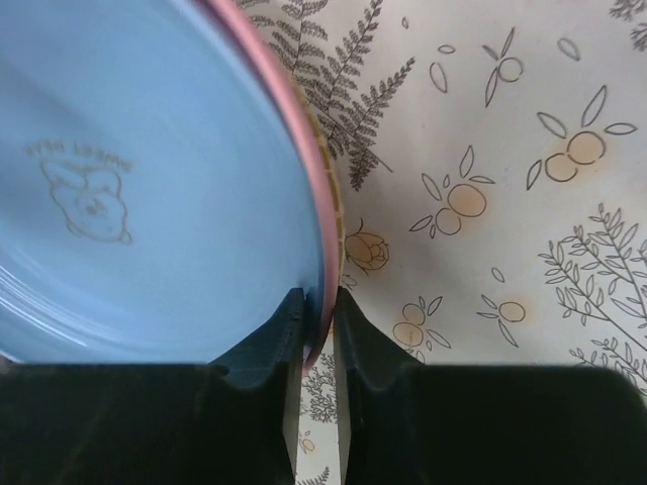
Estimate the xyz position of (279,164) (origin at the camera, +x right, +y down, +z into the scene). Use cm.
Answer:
(-1.4, -2.5, 12.1)

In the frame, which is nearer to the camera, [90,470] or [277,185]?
[90,470]

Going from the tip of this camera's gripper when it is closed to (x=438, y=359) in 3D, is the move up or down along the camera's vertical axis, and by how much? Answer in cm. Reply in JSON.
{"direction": "down", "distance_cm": 2.7}

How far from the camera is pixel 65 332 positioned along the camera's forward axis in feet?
0.62

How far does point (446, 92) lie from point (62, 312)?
7.45 inches

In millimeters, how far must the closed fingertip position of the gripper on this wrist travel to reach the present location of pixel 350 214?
35

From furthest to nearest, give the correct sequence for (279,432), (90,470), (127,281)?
(127,281), (279,432), (90,470)

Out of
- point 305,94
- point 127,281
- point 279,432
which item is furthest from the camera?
point 127,281

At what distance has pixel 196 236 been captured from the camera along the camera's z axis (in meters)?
0.15

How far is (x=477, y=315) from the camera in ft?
0.48

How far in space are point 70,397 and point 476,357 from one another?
0.15 m

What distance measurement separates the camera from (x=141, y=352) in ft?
0.61

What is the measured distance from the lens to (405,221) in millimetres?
148

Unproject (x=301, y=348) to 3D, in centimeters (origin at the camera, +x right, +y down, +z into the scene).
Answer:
(-0.6, 2.9, 11.5)

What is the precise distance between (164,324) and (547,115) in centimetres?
16.6

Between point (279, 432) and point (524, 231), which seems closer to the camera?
point (279, 432)

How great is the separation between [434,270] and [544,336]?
44 millimetres

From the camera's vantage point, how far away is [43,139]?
0.493 ft

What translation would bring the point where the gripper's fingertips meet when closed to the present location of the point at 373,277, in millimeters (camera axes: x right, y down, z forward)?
(22, -7, 13)

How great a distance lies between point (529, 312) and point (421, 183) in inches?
2.31

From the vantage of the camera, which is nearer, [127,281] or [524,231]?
[524,231]

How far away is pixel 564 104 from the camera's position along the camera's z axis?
11.2 cm

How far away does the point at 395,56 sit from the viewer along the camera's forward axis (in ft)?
0.43

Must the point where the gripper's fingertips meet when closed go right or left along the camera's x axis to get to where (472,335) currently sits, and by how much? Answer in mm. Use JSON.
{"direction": "right", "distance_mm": 58}

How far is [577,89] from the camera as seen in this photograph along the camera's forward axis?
4.33 inches

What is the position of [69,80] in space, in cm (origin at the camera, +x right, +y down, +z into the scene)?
(-8.7, -5.7, 13.5)

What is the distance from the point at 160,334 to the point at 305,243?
9.2cm
